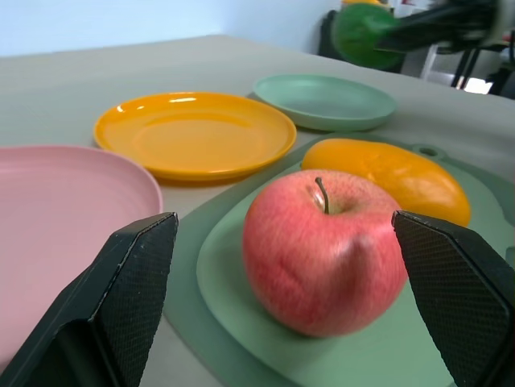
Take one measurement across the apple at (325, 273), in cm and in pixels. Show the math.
Actual span ≈ 7.4 cm
Endpoints: (313, 170), (333, 335)
Apparent span = √((333 - 313)² + (335 - 170)²) = 166 px
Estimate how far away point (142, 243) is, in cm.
7.6
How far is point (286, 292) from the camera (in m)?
0.118
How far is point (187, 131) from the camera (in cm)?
33.4
